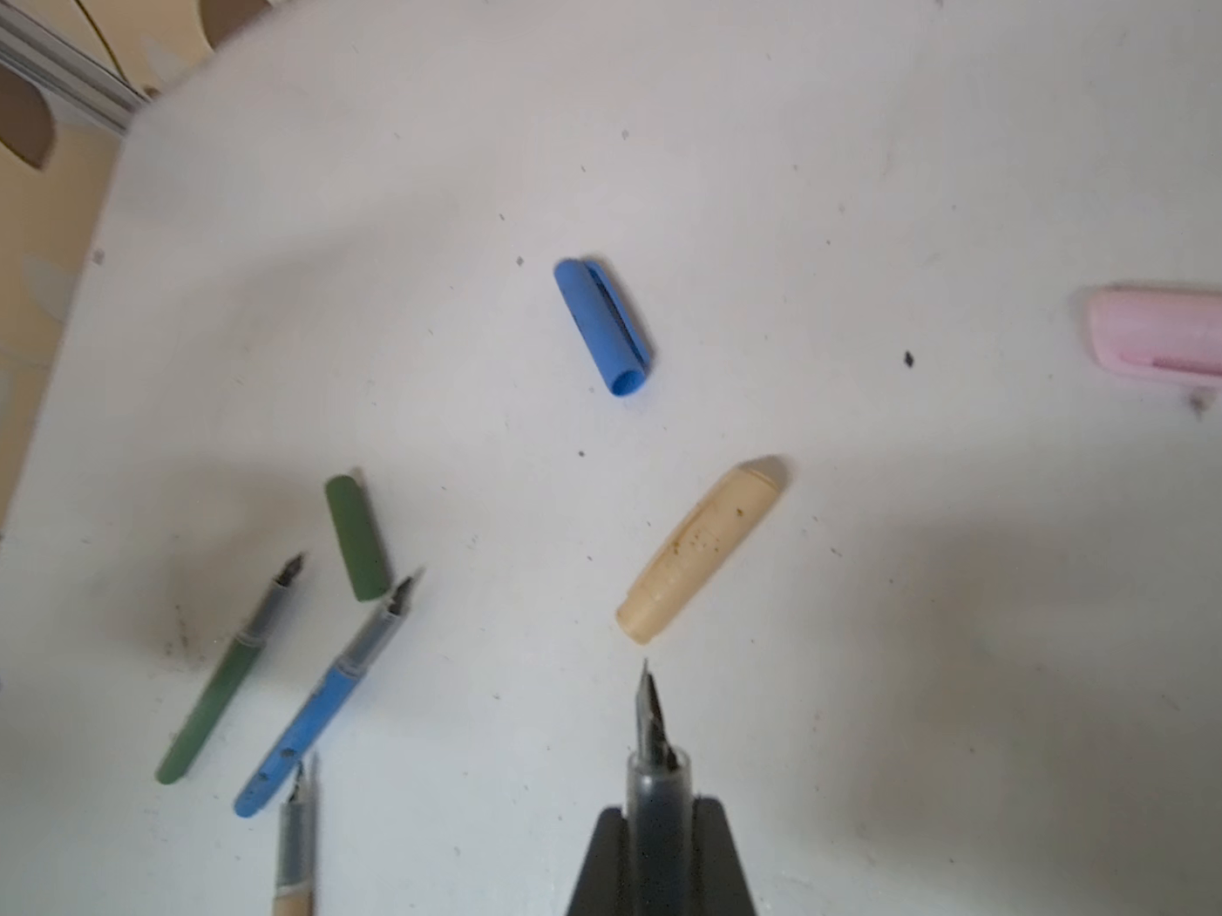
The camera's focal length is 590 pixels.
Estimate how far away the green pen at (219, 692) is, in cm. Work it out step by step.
True size ~ 12.1 cm
Edge pixels: (166, 784), (300, 553)
Apparent size = sqrt((300 - 166)**2 + (784 - 553)**2) = 267 px
Distance = focal length * true size / apparent size = 590 * 12.1 / 267 = 26.7 cm
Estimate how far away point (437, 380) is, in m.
0.251
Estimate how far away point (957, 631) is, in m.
0.140
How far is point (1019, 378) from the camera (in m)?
0.146
